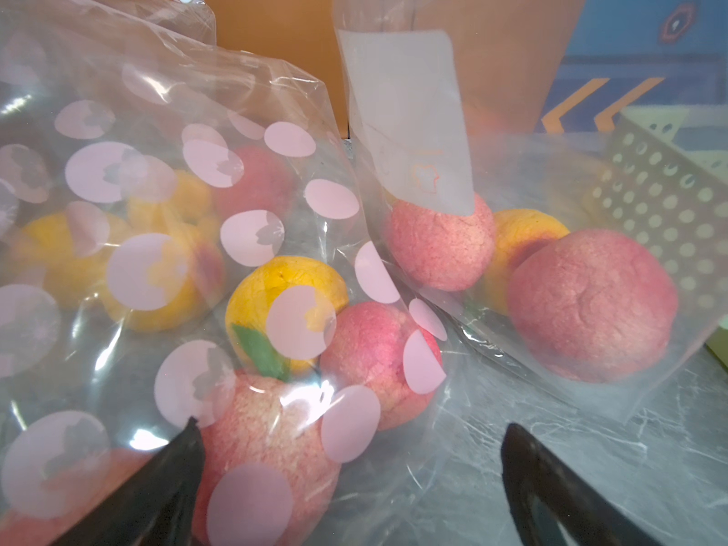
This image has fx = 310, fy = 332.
1. How far should you strafe to line up with the yellow fruit at <287, 271>?
2.7 centimeters to the left
2. In the wrist camera, up or down from the end effector centerline, how far is the yellow fruit at <287, 271>?
3.2 centimeters up
3. How far ahead of the fingertips is the yellow fruit at <287, 271>, measured along the gripper's pointing direction?
4.6 centimeters
